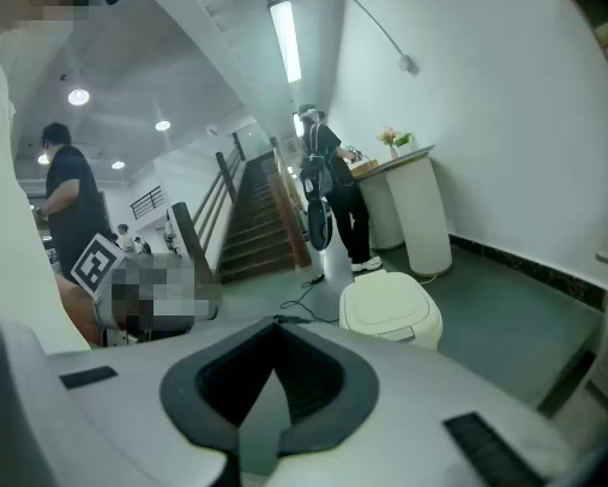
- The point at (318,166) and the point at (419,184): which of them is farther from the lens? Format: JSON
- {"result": "point at (318,166)"}
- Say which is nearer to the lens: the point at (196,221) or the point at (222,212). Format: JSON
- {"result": "point at (196,221)"}
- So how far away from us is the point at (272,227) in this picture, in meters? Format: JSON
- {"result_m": 3.02}
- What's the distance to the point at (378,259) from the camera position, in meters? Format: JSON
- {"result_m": 1.55}
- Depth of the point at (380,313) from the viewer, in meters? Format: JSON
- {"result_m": 0.40}
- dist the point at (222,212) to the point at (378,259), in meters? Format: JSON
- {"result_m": 3.10}
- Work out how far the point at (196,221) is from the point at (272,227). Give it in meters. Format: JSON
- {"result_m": 1.27}
